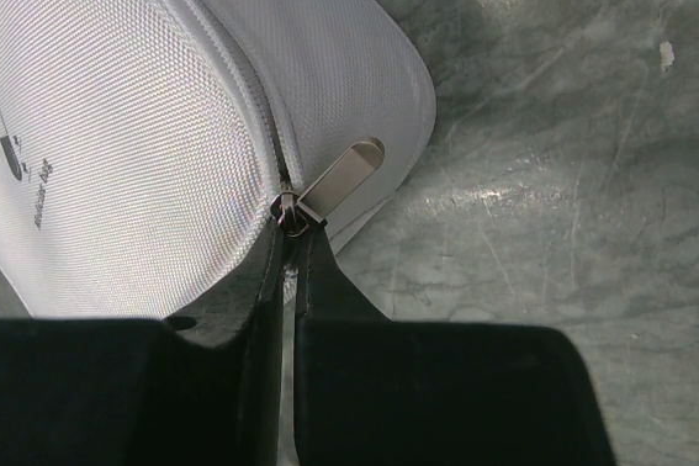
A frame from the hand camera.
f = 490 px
Moving straight along its axis, the tool tip reaches the level of the white case at [141, 48] after 3.1 cm.
Lining my fingers up with the white case at [141, 48] takes a sideways move of 4.3 cm to the left.
